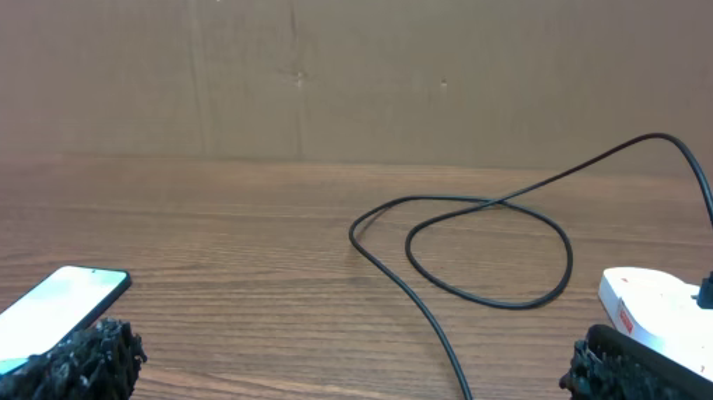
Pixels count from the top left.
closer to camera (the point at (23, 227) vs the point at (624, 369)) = The point at (624, 369).
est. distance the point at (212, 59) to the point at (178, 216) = 22cm.
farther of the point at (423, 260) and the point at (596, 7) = The point at (596, 7).
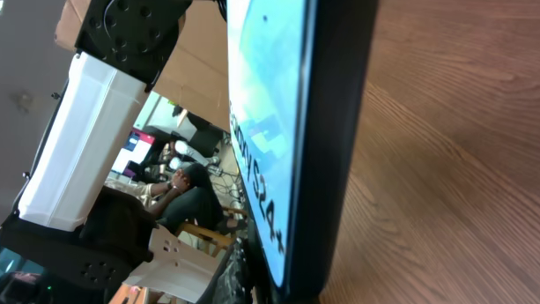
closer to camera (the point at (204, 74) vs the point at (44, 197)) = The point at (44, 197).
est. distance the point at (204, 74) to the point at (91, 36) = 61cm.
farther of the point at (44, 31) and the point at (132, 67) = The point at (44, 31).
